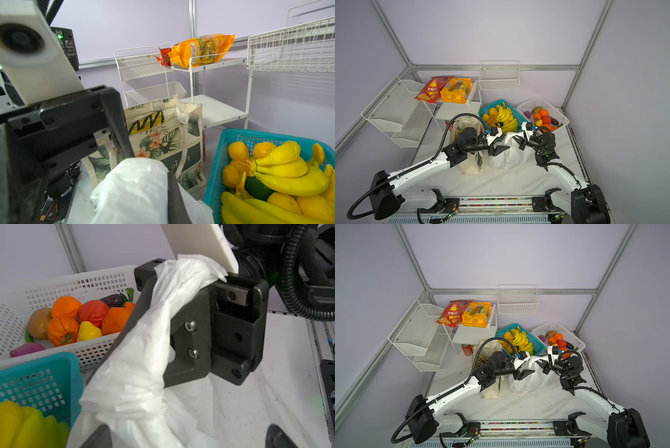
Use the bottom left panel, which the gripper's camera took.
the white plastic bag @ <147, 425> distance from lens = 3.8 inches
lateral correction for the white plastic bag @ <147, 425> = left
